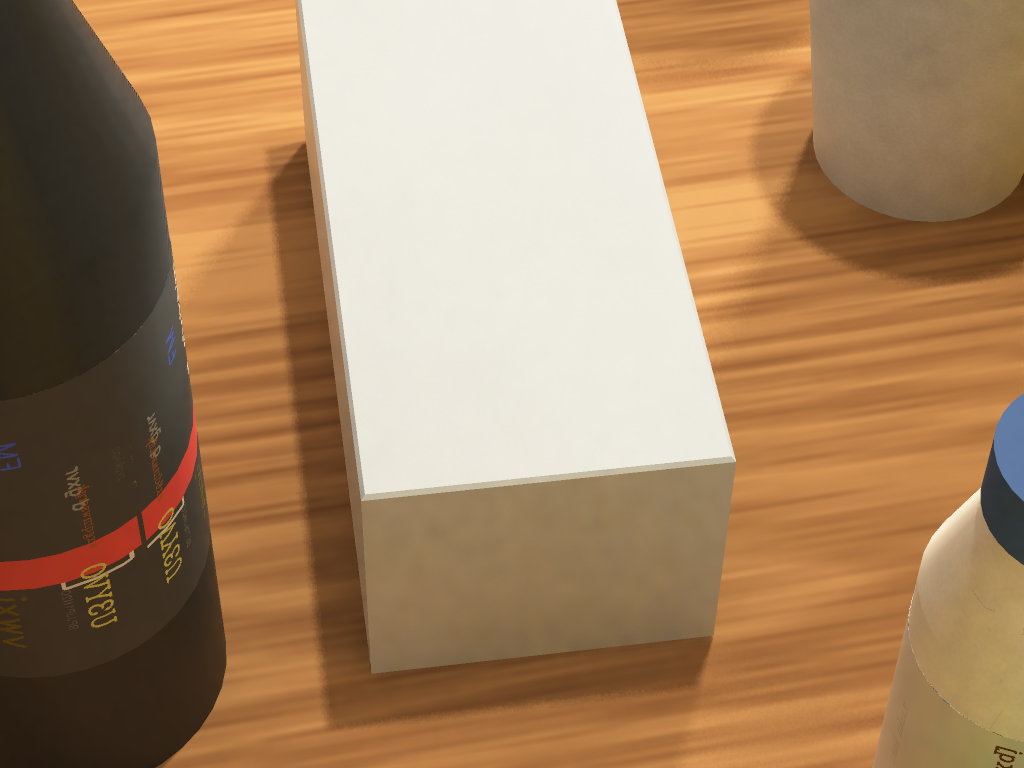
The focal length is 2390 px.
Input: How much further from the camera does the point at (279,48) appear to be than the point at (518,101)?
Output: Estimated 3.8 in.
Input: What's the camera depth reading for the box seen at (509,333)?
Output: That's 18.0 in.
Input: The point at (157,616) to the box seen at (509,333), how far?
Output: Straight line: 3.4 in.
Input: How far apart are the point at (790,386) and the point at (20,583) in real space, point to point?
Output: 7.5 in or so.
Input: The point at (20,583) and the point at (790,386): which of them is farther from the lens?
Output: Probably the point at (790,386).
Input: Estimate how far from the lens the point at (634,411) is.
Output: Roughly 17.5 in from the viewpoint.
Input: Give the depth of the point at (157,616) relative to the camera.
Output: It's 16.9 in away.
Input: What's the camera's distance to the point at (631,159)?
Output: I'd estimate 19.3 in.
